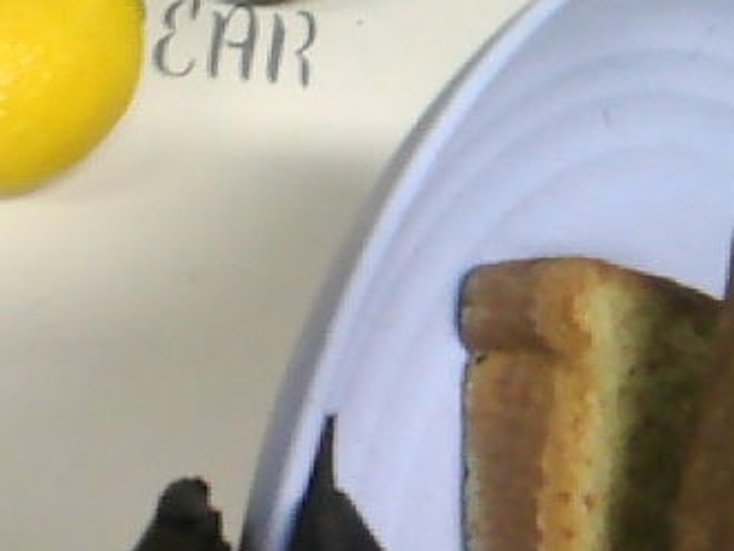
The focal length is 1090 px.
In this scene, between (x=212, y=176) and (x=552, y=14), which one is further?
(x=212, y=176)

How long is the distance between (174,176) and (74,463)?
9.8 centimetres

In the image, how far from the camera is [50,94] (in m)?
0.282

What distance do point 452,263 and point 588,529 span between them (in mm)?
47

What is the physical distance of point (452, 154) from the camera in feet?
0.548

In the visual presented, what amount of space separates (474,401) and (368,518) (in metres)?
0.030

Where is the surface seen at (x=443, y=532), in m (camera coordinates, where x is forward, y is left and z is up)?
(0.180, -0.013, -0.042)

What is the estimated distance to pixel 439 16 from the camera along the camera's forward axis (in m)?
0.422

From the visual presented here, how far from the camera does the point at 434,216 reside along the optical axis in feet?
0.569

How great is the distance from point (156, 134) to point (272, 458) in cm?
23.8

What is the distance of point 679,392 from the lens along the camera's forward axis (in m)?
0.183

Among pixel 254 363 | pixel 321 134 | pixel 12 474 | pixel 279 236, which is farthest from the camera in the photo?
pixel 321 134

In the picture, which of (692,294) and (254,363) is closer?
(692,294)

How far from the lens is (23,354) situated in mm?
294

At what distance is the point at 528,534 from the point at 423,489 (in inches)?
0.69

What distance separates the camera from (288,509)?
0.113m

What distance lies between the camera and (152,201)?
0.332 m

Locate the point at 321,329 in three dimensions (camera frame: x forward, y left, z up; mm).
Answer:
(125, 5, -6)

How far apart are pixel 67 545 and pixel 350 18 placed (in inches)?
8.53

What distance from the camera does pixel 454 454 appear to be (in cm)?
18.4

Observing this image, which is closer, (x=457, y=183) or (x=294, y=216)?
(x=457, y=183)

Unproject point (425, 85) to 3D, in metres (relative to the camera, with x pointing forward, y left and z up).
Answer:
(0.405, -0.021, 0.069)

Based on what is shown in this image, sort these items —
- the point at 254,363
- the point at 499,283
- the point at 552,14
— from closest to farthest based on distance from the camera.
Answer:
the point at 552,14
the point at 499,283
the point at 254,363
